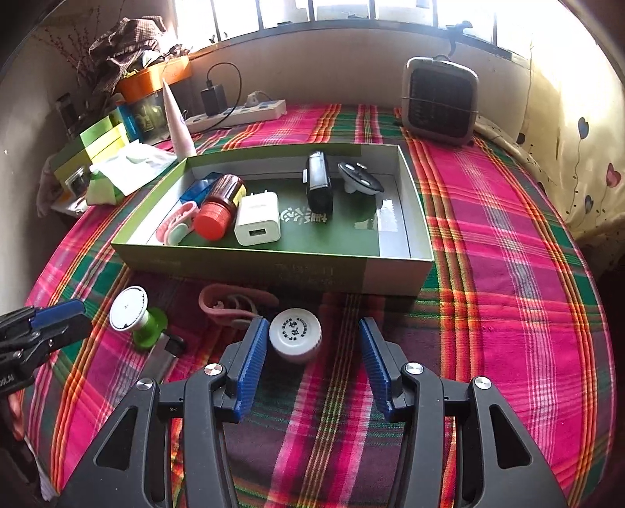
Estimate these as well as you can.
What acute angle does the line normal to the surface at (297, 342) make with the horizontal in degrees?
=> 89
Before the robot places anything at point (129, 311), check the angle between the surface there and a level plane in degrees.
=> 1
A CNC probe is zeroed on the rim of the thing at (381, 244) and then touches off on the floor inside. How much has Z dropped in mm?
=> 34
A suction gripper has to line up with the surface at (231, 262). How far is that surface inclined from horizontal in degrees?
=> 90
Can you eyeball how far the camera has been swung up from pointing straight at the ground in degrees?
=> 42
